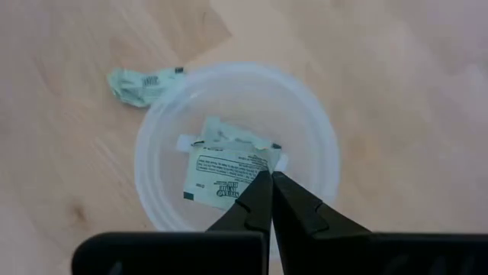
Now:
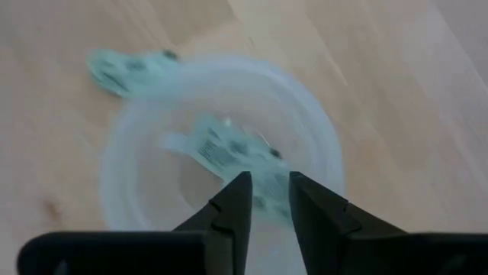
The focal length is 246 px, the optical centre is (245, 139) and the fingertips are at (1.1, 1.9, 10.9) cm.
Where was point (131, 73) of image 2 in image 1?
[146, 87]
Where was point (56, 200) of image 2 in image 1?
[82, 204]
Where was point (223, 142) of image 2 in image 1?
[231, 140]
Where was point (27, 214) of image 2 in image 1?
[56, 218]
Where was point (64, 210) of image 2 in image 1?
[89, 212]
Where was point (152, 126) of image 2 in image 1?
[166, 131]
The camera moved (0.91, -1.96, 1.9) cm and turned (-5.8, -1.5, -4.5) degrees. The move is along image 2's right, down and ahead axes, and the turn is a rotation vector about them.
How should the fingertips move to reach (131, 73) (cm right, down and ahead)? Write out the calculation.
In image 1: (146, 87)
Lens distortion: small
With the camera's turn undone = (146, 87) rotated by (5.8, 1.5, 4.5) degrees = (156, 53)
Disparity in x = 156 - 131 = 25 px
Pixels from centre = 156 - 245 = -89 px
Depth = (focal length * move right - pixels from centre * move ahead) / disparity = (246 * 0.91 - (-89) * 1.9) / 25 = (223.86 - (-169.1)) / 25 = 392.96 / 25 = 15.7 cm
Right of the camera = (x - centre x) * depth / focal length = (131 - 245) * 15.7 / 246 = -7.3 cm
Down from the camera = (y - centre y) * depth / focal length = (73 - 139) * 15.7 / 246 = -4.2 cm
Offset = (right, down, depth) - fingertips = (-7.3, -4.2, 15.7) - (1.1, 1.9, 10.9) = (-8.4, -6.1, 4.8) cm
Between the fingers? no
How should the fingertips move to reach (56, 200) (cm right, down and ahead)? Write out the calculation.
In image 1: (82, 204)
Lens distortion: small
With the camera's turn undone = (82, 204) rotated by (5.8, 1.5, 4.5) degrees = (91, 165)
Disparity in x = 91 - 56 = 35 px
Pixels from centre = 91 - 245 = -154 px
Depth = (focal length * move right - pixels from centre * move ahead) / disparity = (246 * 0.91 - (-154) * 1.9) / 35 = (223.86 - (-292.6)) / 35 = 516.46 / 35 = 14.8 cm
Right of the camera = (x - centre x) * depth / focal length = (56 - 245) * 14.8 / 246 = -11.4 cm
Down from the camera = (y - centre y) * depth / focal length = (200 - 139) * 14.8 / 246 = 3.7 cm
Offset = (right, down, depth) - fingertips = (-11.4, 3.7, 14.8) - (1.1, 1.9, 10.9) = (-12.5, 1.8, 3.9) cm
Between the fingers? no
